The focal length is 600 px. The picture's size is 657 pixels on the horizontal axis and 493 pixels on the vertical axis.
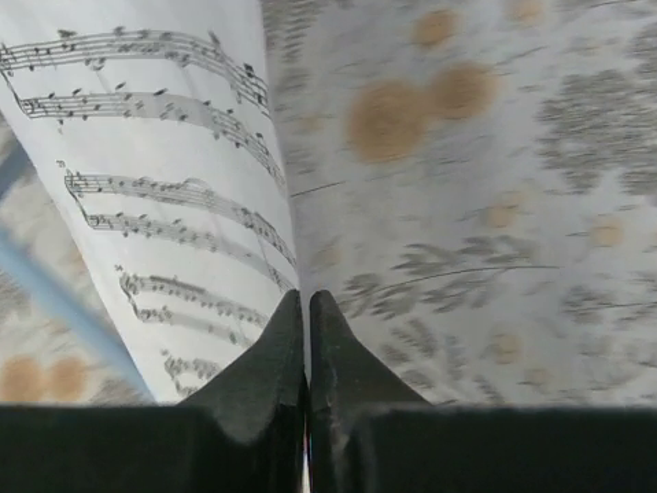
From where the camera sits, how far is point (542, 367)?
273mm

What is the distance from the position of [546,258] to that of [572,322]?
0.031 metres

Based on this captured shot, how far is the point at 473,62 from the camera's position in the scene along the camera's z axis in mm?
302

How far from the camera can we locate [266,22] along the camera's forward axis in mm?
351

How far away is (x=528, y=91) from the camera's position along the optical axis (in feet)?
0.951

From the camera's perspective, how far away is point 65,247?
38.5cm

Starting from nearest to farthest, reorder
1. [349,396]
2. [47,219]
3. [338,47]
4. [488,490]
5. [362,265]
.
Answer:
[488,490]
[349,396]
[362,265]
[338,47]
[47,219]

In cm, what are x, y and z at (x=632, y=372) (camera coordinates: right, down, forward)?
(13.1, 5.4, 25.9)

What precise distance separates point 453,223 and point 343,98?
9.3 centimetres

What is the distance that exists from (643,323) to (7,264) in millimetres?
271

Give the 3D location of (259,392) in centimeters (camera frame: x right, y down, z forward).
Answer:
(-1.0, 2.0, 8.3)

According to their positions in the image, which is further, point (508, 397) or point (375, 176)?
point (375, 176)

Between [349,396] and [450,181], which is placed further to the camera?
[450,181]

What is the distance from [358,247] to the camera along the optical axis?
312 mm

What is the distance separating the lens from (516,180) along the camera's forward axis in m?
0.287

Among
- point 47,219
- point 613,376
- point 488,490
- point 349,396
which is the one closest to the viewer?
point 488,490

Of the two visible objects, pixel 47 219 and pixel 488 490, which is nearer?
pixel 488 490

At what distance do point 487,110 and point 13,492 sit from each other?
294mm

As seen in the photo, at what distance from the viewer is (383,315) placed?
302mm

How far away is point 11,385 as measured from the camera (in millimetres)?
387

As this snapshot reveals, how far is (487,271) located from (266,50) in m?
0.182

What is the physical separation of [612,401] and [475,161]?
125mm

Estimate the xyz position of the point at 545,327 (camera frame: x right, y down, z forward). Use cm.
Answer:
(9.9, 3.7, 27.4)
